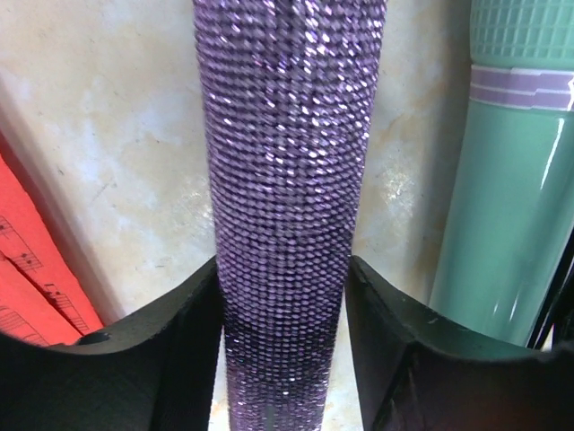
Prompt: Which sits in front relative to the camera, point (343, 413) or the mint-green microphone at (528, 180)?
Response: mint-green microphone at (528, 180)

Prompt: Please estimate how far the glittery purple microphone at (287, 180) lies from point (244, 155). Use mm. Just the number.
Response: 12

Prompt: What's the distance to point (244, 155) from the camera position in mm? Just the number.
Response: 95

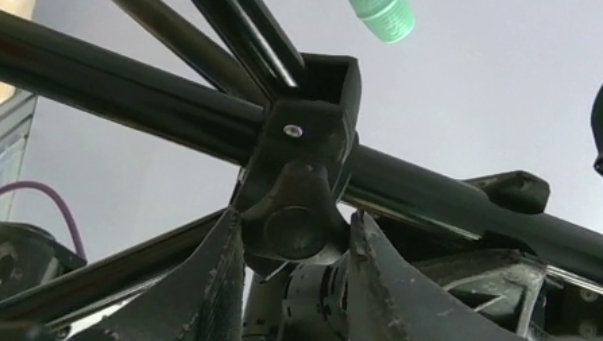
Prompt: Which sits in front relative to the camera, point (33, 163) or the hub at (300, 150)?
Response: hub at (300, 150)

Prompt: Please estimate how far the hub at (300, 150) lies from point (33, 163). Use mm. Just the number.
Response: 693

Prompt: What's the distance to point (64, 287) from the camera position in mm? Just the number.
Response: 159

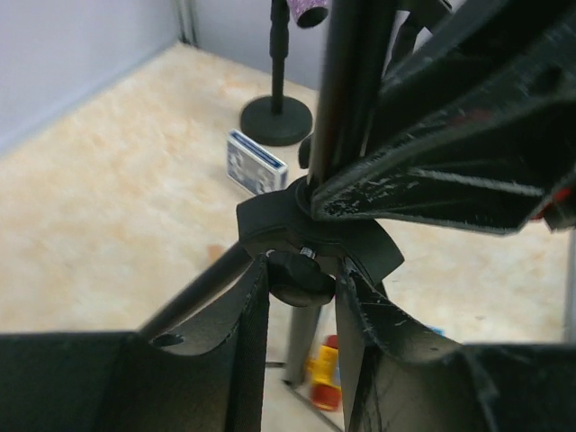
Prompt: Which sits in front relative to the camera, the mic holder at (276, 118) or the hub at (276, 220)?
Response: hub

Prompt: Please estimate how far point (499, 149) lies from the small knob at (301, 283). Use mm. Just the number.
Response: 82

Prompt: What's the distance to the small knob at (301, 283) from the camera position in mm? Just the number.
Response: 139

